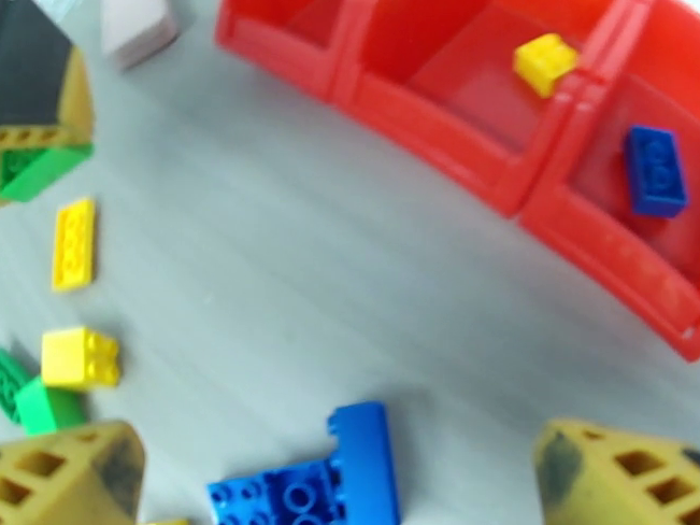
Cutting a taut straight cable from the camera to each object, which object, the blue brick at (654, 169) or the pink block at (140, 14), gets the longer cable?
The pink block.

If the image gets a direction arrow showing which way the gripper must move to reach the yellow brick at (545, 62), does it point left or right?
Right.

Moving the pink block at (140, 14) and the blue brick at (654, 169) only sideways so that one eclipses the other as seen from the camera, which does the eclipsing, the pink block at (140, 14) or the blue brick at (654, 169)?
The blue brick.

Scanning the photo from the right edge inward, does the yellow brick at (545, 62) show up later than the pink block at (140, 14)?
No.

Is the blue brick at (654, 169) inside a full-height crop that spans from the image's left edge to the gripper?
No.

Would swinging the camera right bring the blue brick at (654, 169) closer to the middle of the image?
Yes.

